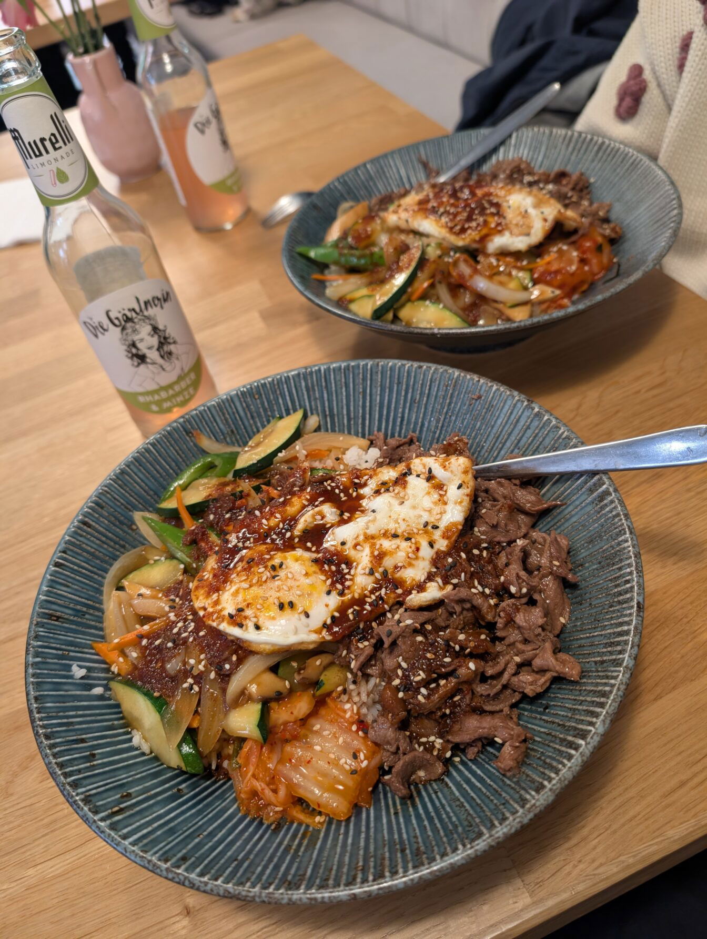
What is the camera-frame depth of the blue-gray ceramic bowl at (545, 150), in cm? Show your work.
Edge pixels: (304, 297), (669, 176)
Physical size parallel to the image plane ~ 26.9 cm
Apparent size = sqrt((669 - 304)**2 + (297 - 176)**2) = 385 px
Focal length ~ 650 px
Depth = focal length * physical size / apparent size = 650 * 26.9 / 385 = 45.4 cm
